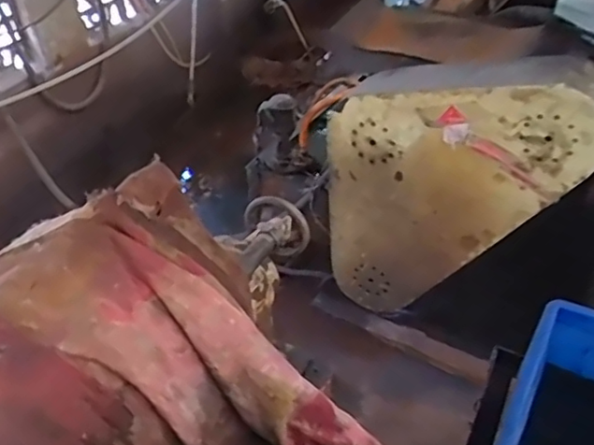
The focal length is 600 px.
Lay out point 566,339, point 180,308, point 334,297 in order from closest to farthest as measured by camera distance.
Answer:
point 180,308
point 566,339
point 334,297

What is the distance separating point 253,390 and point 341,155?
3.221 feet

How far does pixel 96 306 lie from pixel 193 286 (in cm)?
9.5

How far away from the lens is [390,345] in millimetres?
1856

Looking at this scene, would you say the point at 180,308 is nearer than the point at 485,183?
Yes

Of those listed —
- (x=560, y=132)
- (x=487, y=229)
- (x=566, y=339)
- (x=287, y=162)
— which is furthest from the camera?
(x=287, y=162)

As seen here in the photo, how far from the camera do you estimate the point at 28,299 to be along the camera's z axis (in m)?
0.500

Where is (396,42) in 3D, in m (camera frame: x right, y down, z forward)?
(0.268, -0.488, 1.622)

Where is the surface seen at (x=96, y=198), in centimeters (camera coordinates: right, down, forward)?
(-19.9, -2.4, 58.6)

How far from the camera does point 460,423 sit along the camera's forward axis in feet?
5.526

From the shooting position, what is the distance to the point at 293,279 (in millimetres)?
2072

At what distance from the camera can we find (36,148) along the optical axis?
2467mm

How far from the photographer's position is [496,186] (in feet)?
4.439

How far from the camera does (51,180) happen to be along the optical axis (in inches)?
97.13

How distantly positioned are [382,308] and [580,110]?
812mm

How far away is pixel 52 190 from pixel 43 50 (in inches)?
25.49

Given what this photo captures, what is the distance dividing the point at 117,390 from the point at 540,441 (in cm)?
73.0

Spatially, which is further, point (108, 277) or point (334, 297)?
point (334, 297)

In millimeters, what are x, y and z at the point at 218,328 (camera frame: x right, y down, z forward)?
(-79, 107, 596)

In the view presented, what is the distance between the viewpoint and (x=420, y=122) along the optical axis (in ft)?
4.416

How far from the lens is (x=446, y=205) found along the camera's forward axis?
56.34 inches

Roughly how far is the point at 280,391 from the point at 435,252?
101.6 cm

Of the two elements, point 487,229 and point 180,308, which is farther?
point 487,229
